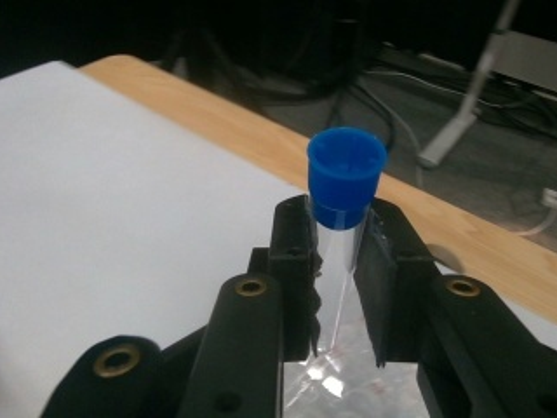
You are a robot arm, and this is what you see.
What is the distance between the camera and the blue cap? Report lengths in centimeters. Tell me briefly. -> From where the picture was taken, the blue cap is about 6.6 cm away.
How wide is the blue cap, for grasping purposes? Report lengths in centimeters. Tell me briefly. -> In reality, the blue cap is 1.2 cm wide.
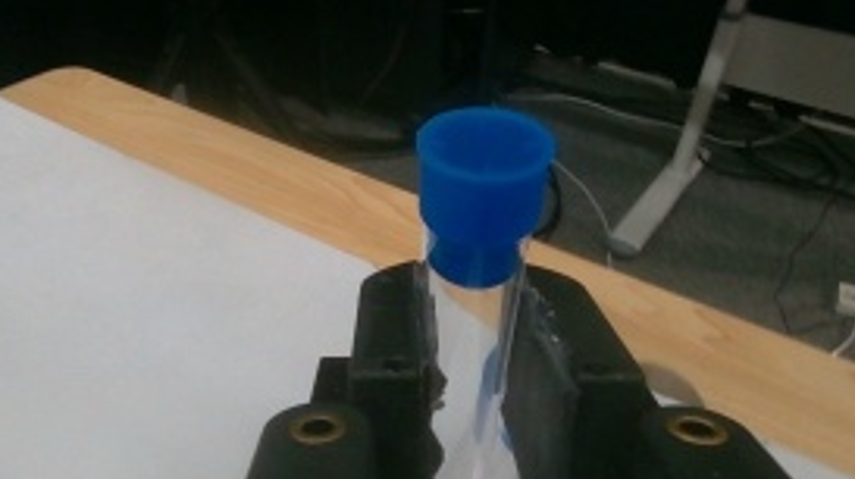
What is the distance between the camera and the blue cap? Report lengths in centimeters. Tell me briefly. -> From where the picture was taken, the blue cap is about 6.5 cm away.
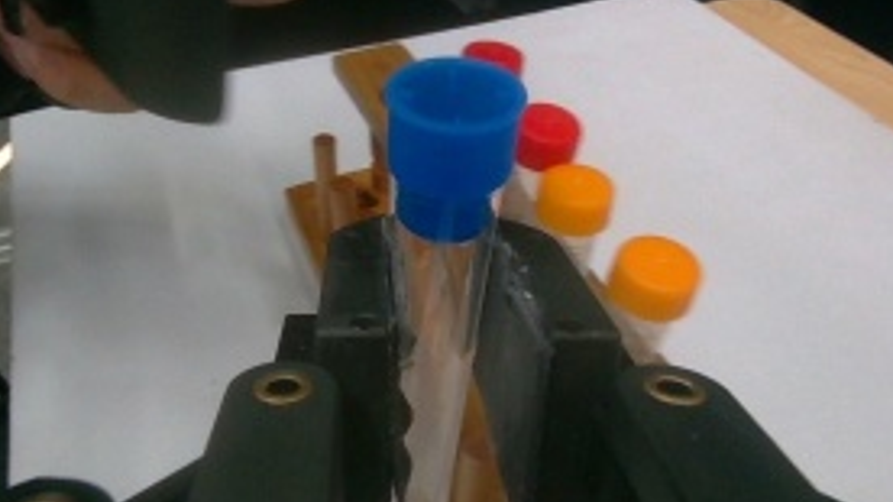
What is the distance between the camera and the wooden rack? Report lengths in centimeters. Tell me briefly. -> From where the picture was taken, the wooden rack is about 31.8 cm away.
